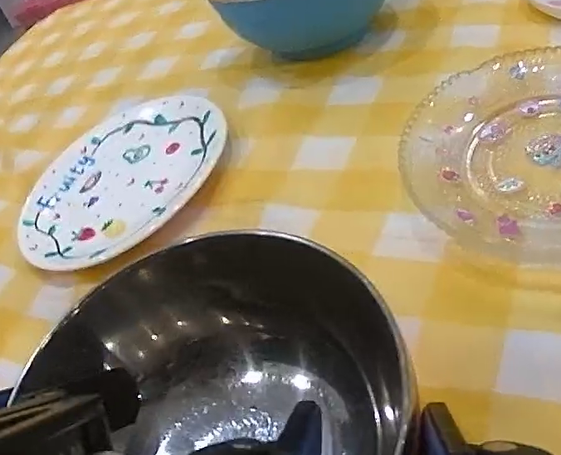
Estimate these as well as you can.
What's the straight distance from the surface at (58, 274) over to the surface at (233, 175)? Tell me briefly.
Between the surface at (58, 274) and the surface at (233, 175), the distance is 4.2 inches.
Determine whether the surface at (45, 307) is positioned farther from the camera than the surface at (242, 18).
No.
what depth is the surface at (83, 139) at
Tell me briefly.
The camera is separated from the surface at (83, 139) by 15.4 inches.
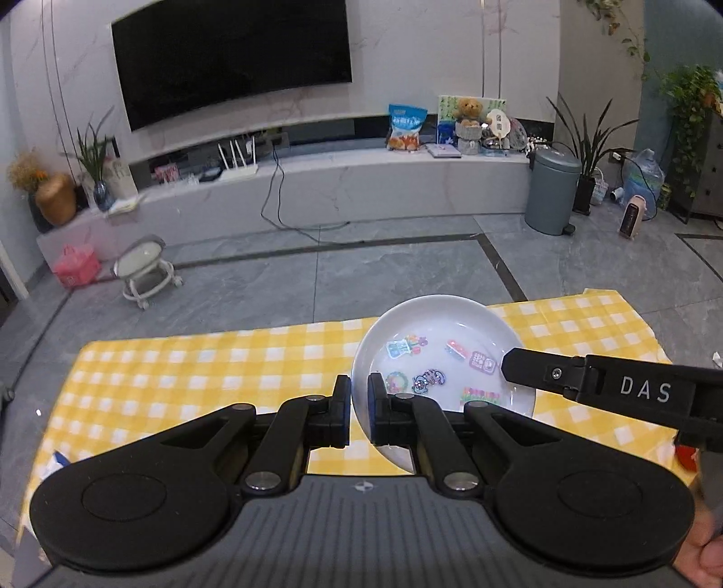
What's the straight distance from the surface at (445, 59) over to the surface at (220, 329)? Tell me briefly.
Between the surface at (445, 59) and the surface at (220, 329), the distance is 60.0 inches.
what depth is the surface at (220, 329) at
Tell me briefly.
The camera is separated from the surface at (220, 329) by 42.3 inches.
